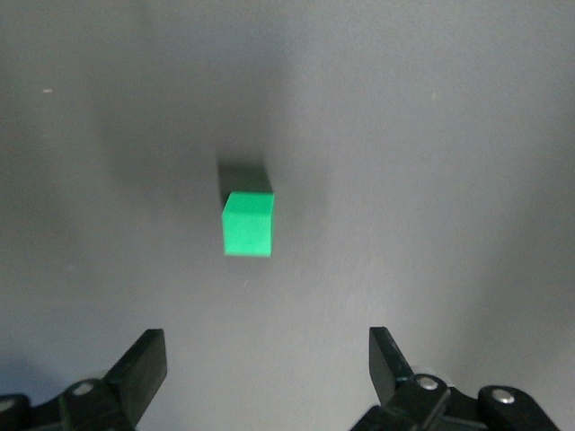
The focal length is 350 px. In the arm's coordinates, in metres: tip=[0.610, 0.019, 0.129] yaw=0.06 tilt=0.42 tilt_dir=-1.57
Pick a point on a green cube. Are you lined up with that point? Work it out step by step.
Green cube: at (247, 224)
Where the gripper would land: (280, 217)
Offset right in the picture ~ -0.022 m
Offset up in the picture ~ 0.011 m, after correcting for the viewing angle (in raw pixels, the point is below the landing spot)
Picture right, in the arm's axes = (cos(yaw), sin(yaw)) = (cos(0.06), sin(0.06)) = (0.998, 0.060)
Picture up, in the arm's axes = (-sin(yaw), cos(yaw)) = (-0.060, 0.998)
Move = offset right * picture right + offset up * picture up = -0.022 * (0.998, 0.060) + 0.011 * (-0.060, 0.998) = (-0.023, 0.010) m
Goal = tip + move = (0.610, 0.019) + (-0.023, 0.010) = (0.587, 0.029) m
Distance to move = sqrt((-0.023)**2 + 0.010**2) = 0.025 m
Lined up (within 0.02 m)? 0.025 >= 0.02, so no
